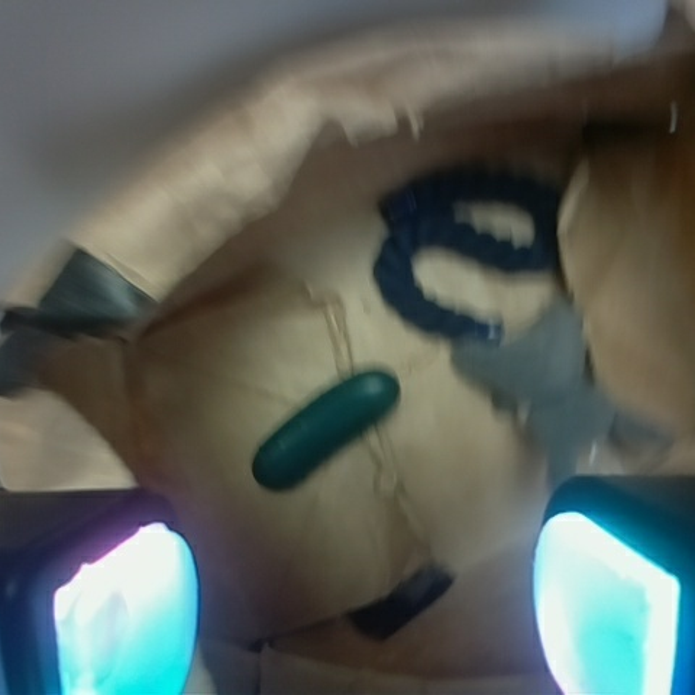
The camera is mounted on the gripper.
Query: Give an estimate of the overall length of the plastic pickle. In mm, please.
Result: 72 millimeters
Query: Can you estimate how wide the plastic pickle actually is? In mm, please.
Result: 23 millimeters
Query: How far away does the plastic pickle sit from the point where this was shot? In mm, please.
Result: 194 millimeters
